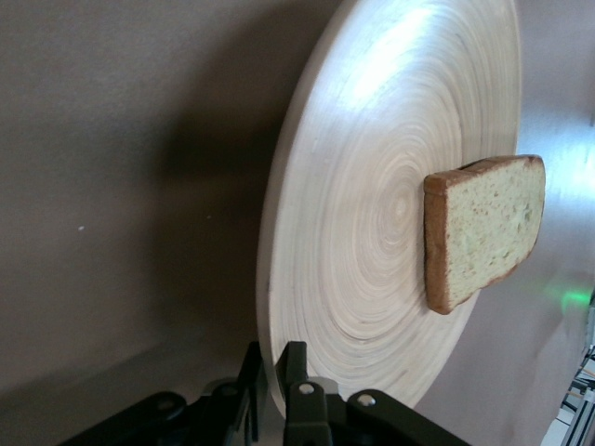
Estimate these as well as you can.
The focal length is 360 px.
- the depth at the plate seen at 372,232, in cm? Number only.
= 22.7
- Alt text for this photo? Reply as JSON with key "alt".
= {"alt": "A black gripper at the edge of a round wooden plate with a slice of bread on it"}
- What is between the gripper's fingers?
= The edge of a round wooden plate
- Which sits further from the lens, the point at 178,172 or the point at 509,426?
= point at 509,426
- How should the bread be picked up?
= Gently, without squashing it
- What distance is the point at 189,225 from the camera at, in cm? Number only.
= 16.9
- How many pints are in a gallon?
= There are 8 pints in a gallon.
